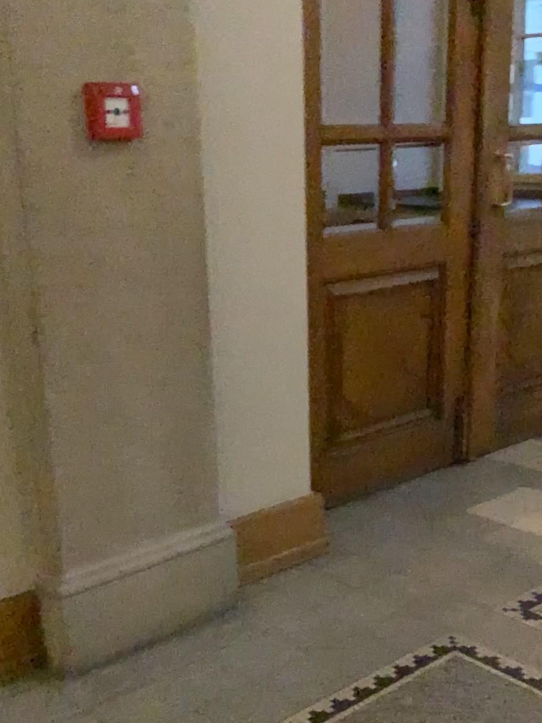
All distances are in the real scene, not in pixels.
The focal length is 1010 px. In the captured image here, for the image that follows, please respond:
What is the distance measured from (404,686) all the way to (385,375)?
168 cm

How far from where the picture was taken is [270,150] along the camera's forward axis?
3164 mm

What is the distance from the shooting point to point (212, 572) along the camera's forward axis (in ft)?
10.2

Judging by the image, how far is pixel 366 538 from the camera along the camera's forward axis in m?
3.65

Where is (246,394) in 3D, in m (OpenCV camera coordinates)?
(-0.08, 0.11, 3.27)

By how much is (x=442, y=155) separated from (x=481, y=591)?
1.80 meters

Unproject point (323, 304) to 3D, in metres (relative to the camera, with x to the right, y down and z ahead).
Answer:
(0.20, -0.21, 3.78)

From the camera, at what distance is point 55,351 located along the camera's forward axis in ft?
8.75

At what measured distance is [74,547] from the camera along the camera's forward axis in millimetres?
2781

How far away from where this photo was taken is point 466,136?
13.6 ft

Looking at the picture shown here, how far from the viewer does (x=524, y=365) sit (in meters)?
4.75

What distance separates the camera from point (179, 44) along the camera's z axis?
275 cm

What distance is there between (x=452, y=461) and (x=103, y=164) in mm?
2343

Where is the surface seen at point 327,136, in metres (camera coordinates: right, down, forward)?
(0.21, -0.80, 3.70)

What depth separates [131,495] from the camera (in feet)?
9.46
